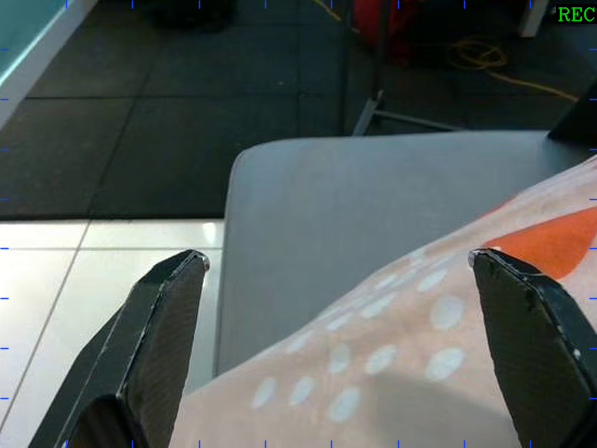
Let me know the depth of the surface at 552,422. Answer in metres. 0.075
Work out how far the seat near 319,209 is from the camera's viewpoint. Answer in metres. 0.531
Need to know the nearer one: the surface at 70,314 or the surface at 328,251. surface at 328,251
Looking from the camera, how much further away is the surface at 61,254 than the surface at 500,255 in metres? 0.836
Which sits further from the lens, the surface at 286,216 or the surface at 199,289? surface at 286,216
